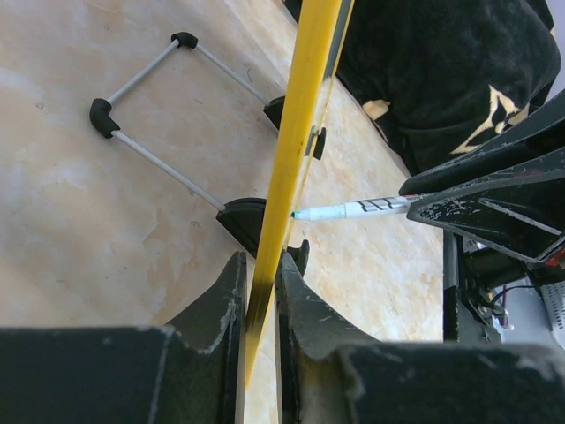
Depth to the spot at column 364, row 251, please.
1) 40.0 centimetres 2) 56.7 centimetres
1)
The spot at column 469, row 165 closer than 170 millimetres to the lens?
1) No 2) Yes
1)
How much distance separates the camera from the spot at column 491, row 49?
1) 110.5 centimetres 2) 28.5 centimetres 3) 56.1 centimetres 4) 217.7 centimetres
3)
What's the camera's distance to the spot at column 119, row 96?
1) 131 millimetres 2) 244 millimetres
2)
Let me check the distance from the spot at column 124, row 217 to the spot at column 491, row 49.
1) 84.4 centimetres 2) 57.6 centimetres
2)
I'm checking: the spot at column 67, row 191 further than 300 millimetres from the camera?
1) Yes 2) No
2)
